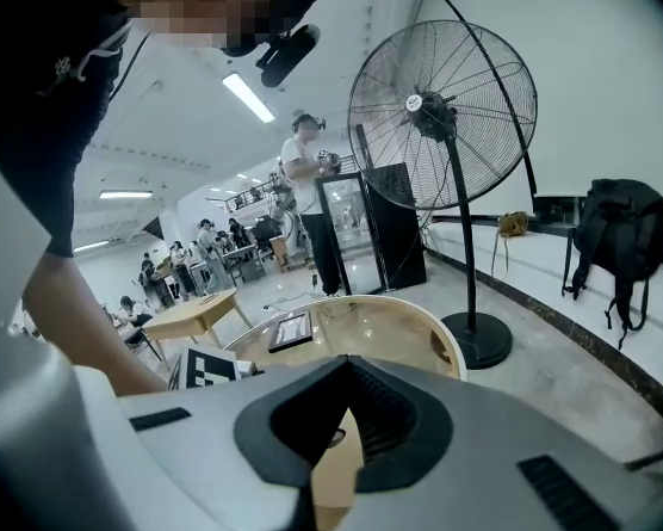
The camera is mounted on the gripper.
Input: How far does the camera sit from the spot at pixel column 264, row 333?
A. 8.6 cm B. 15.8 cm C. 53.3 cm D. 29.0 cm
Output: C. 53.3 cm
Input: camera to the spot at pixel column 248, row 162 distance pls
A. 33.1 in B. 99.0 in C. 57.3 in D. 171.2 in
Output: D. 171.2 in
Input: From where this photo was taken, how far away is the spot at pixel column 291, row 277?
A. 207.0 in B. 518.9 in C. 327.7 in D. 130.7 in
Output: D. 130.7 in
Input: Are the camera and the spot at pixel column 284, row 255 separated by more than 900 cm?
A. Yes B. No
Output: B. No
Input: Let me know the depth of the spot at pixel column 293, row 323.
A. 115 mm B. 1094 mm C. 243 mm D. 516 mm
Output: D. 516 mm
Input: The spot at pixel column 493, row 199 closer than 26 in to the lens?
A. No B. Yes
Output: A. No
